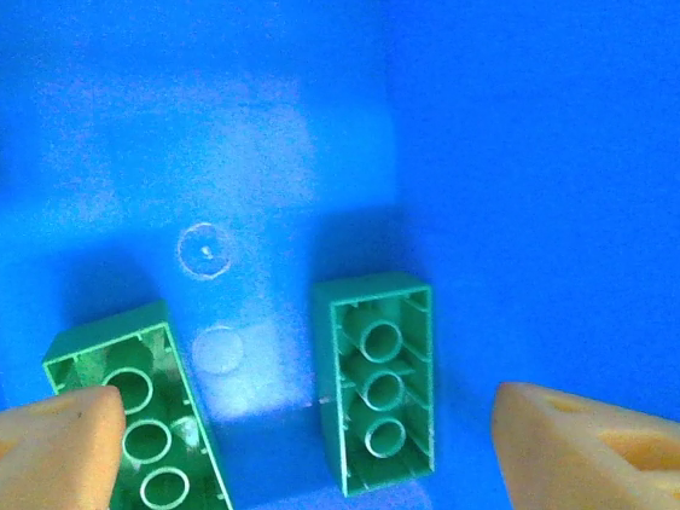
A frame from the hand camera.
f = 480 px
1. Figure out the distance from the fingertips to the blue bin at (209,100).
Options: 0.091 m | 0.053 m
0.091 m
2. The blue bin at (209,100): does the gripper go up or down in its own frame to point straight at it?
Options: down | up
up
